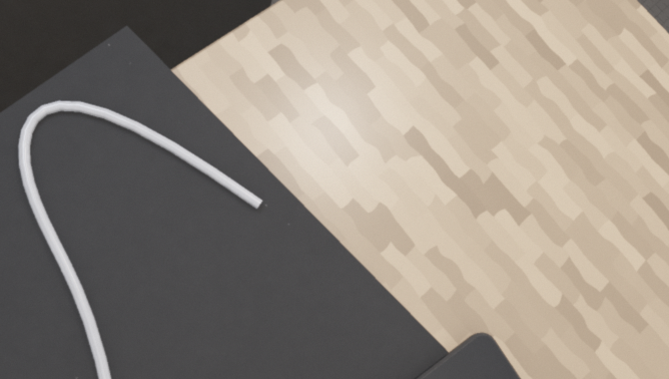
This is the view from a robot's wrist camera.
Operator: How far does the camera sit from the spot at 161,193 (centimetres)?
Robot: roughly 41.3 cm
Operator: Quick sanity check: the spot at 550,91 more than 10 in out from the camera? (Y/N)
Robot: Y
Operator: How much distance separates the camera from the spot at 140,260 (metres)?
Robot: roughly 0.398 m
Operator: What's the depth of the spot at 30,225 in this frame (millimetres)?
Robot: roughly 389 mm
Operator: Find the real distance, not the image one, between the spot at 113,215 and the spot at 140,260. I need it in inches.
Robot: roughly 1.3 in
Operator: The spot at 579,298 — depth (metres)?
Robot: roughly 0.459 m
